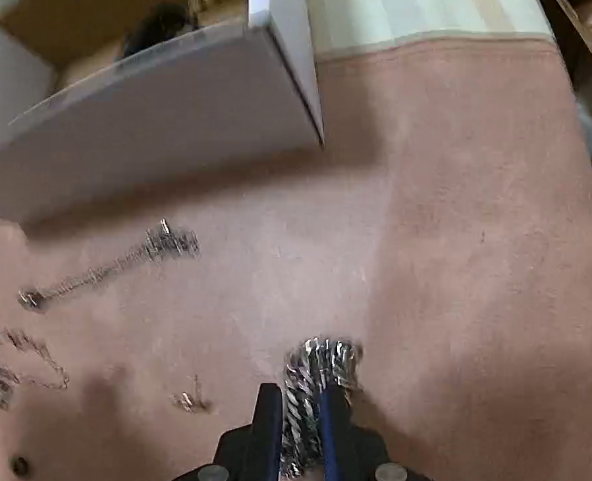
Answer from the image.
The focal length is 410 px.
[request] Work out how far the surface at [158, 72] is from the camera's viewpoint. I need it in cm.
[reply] Approx. 10.5cm.
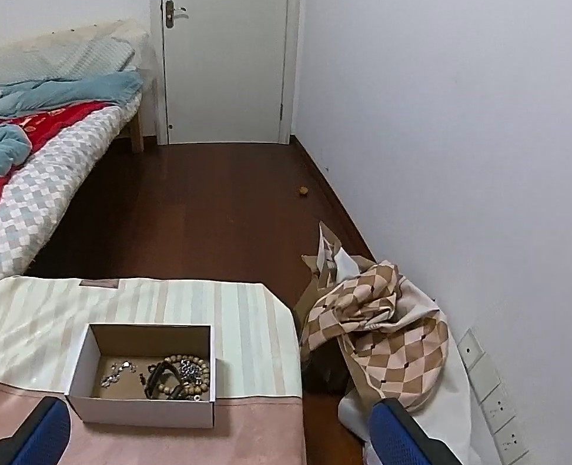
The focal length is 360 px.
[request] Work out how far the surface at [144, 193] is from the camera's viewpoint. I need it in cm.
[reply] Approx. 181.8cm.
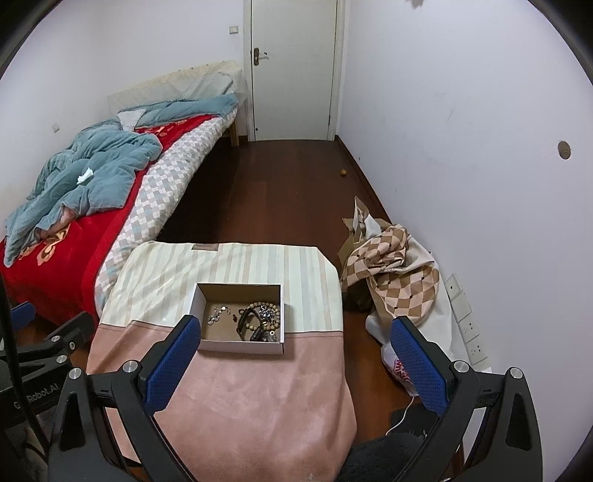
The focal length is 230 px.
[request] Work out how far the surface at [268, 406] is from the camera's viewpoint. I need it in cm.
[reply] Approx. 33.8cm.
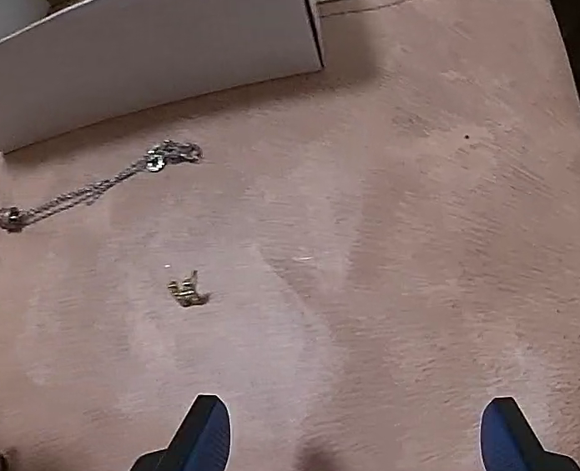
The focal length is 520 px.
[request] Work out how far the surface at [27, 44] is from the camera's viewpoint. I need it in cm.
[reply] Approx. 18.0cm.
